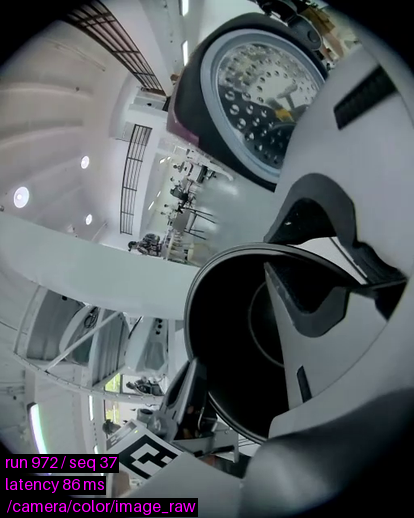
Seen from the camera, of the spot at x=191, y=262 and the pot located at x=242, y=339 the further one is the spot at x=191, y=262.
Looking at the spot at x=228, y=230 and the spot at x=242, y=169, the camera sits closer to the spot at x=242, y=169.
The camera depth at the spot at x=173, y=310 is 51 cm.
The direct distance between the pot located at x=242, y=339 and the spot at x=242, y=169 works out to 24 cm.
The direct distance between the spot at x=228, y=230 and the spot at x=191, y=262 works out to 105 cm.
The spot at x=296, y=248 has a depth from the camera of 9 cm.
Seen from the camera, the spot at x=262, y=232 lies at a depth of 128 cm.
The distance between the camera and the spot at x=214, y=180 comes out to 310 cm.
